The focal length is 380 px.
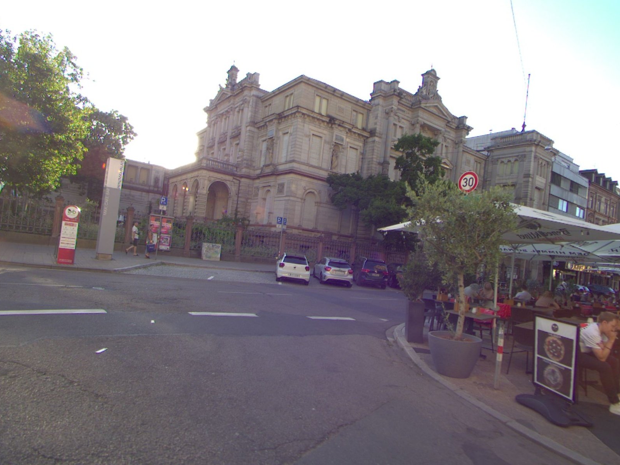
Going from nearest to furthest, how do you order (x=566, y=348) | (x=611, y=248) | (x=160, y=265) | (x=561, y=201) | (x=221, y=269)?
1. (x=566, y=348)
2. (x=611, y=248)
3. (x=160, y=265)
4. (x=221, y=269)
5. (x=561, y=201)

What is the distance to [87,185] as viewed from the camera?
61.1 m

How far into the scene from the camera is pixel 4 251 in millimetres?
15952

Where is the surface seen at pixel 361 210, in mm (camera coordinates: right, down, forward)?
(4380, -1809, 32974)

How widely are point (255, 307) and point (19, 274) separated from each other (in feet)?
22.8

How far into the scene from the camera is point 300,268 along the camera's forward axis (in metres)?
19.2

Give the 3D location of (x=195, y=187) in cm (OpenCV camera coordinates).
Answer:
(-1221, -462, 4073)

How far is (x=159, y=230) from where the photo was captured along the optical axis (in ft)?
72.6

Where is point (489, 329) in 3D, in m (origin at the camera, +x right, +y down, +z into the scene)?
(3.56, 1.85, 7.63)

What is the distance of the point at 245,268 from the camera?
76.0ft

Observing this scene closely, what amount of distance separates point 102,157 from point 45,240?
132ft

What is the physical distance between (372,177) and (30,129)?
26950 mm

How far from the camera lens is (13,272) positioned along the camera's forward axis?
1128 centimetres

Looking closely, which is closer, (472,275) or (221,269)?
(472,275)

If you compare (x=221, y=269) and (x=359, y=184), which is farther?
(x=359, y=184)

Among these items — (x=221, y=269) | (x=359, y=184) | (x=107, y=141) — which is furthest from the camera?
(x=107, y=141)

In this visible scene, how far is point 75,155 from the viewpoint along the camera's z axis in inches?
871

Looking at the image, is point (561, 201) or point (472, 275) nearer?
point (472, 275)

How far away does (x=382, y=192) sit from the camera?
34.0 m

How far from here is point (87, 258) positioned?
56.4 feet

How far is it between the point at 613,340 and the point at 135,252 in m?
19.8

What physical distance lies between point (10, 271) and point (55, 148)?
10.7 meters

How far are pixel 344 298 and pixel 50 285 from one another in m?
9.88
